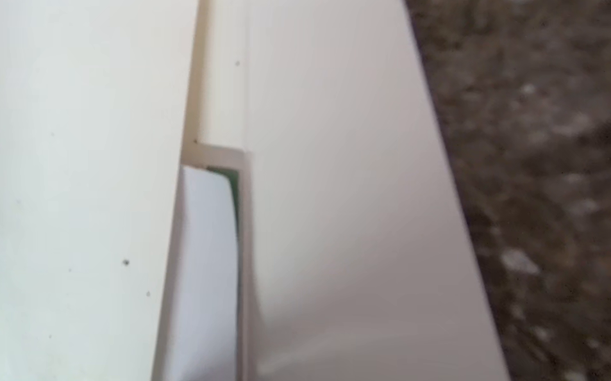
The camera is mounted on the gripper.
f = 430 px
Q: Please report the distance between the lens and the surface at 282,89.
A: 78 millimeters
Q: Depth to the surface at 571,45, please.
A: 68 millimeters
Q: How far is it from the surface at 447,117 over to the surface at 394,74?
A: 10 millimeters
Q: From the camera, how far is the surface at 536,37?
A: 68 millimeters
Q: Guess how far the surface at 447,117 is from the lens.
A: 74 millimeters
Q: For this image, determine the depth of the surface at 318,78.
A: 76 millimeters
